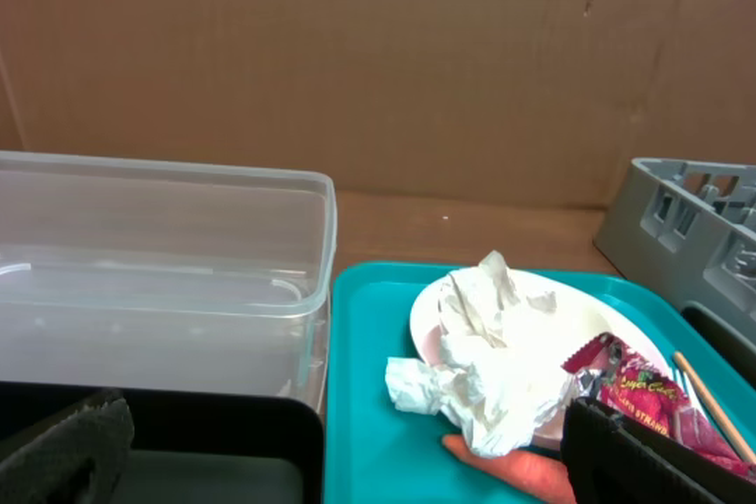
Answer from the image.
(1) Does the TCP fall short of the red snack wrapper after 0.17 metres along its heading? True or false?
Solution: False
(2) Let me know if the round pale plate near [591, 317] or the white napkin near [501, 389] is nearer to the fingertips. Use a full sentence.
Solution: Of the white napkin near [501, 389] and the round pale plate, the fingertips are closer to the white napkin.
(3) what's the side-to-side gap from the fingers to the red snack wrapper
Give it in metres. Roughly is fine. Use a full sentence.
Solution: To be in line with the red snack wrapper, the fingertips should slide 0.15 metres right.
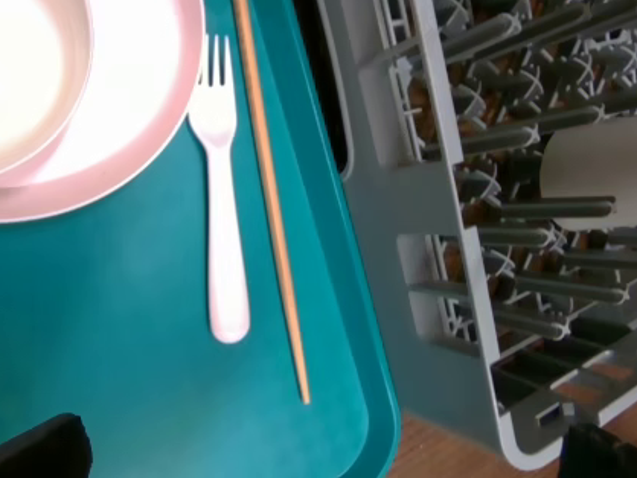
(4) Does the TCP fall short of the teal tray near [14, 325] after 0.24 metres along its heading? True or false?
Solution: False
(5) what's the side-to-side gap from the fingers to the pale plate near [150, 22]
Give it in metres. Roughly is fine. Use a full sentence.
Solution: To be in line with the pale plate, the fingertips should slide 0.09 metres left.
